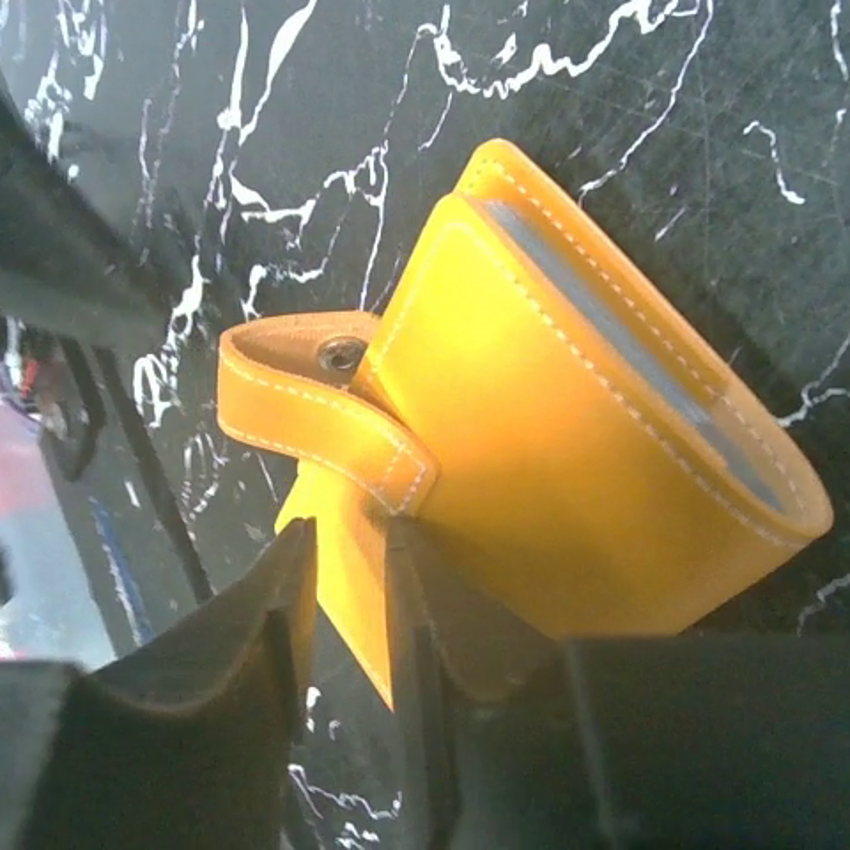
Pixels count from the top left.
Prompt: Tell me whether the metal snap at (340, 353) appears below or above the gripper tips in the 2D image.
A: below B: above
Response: B

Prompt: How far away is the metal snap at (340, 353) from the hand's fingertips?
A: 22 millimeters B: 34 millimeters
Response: B

